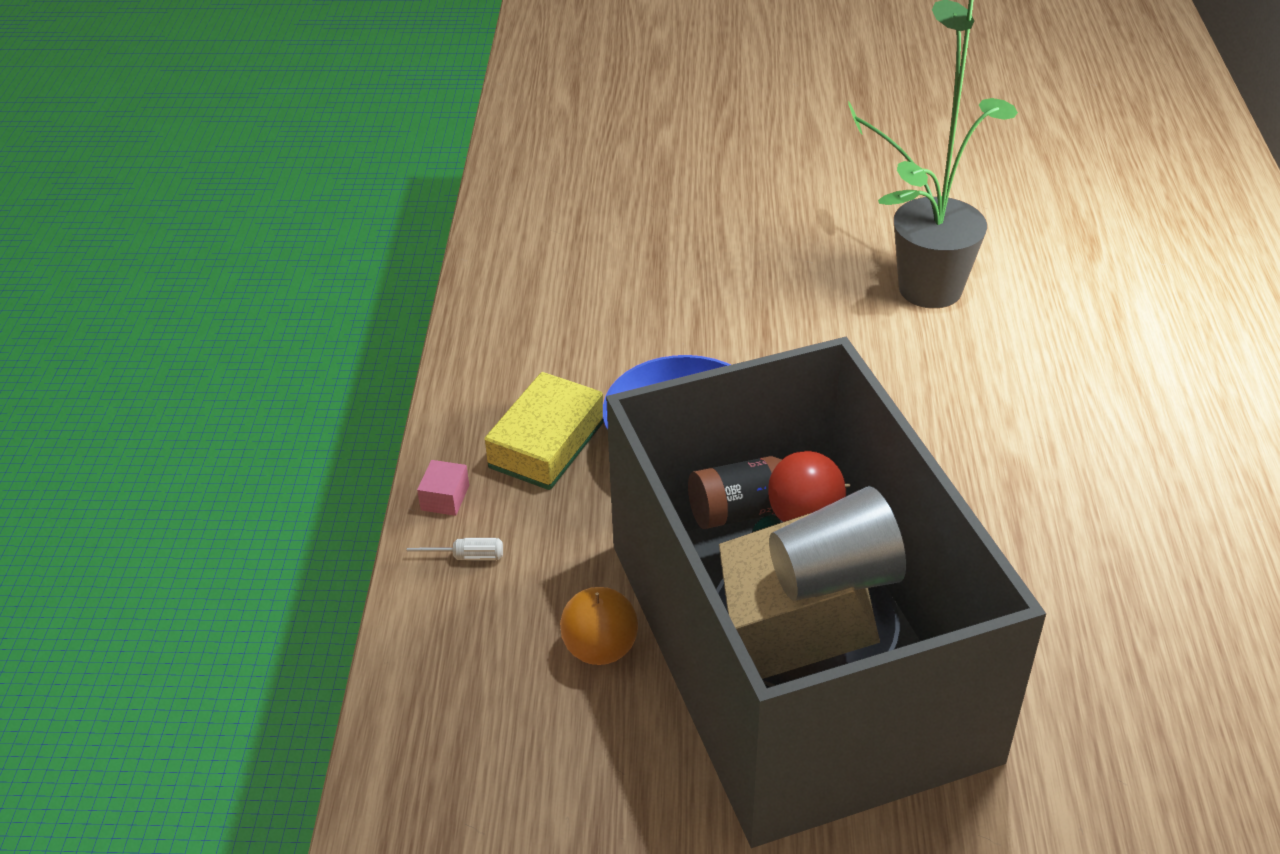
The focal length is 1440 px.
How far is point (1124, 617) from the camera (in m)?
1.144
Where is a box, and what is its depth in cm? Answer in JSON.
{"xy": [785, 620], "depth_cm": 100.9}
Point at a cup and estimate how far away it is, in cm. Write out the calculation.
Pixel: (839, 548)
Edge pixels: (773, 565), (898, 530)
Size in pixels = √((898 - 773)² + (565 - 530)²) = 130 px
Actual size ≈ 9.0 cm
Depth = focal length · actual size / size in pixels = 1440 · 9.0 / 130 = 99.7 cm
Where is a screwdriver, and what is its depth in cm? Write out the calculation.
Pixel: (471, 549)
Edge pixels: (407, 549), (502, 549)
Size in pixels = 502 - 407 = 95 px
Actual size ≈ 8.0 cm
Depth = focal length · actual size / size in pixels = 1440 · 8.0 / 95 = 121.3 cm
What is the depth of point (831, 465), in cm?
108.2
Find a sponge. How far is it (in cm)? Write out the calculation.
Pixel: (544, 430)
Edge pixels: (509, 474), (579, 385)
Size in pixels = √((579 - 509)² + (474 - 385)²) = 113 px
Actual size ≈ 10.6 cm
Depth = focal length · actual size / size in pixels = 1440 · 10.6 / 113 = 135.1 cm
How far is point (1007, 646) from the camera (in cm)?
94.2
